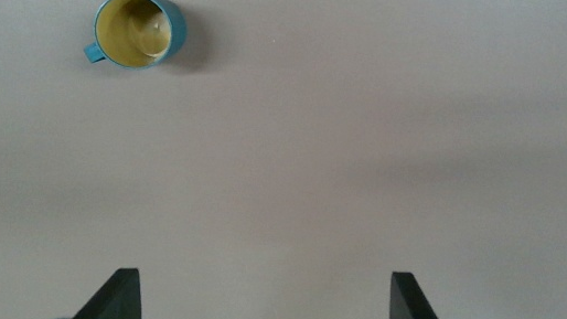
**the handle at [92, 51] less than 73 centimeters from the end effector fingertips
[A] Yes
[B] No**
[A] Yes

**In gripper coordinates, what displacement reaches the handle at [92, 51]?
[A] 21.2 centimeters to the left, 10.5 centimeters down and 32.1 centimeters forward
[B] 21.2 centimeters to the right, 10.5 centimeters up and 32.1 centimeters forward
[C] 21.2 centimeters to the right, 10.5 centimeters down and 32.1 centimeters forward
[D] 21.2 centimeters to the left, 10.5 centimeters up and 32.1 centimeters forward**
[D] 21.2 centimeters to the left, 10.5 centimeters up and 32.1 centimeters forward

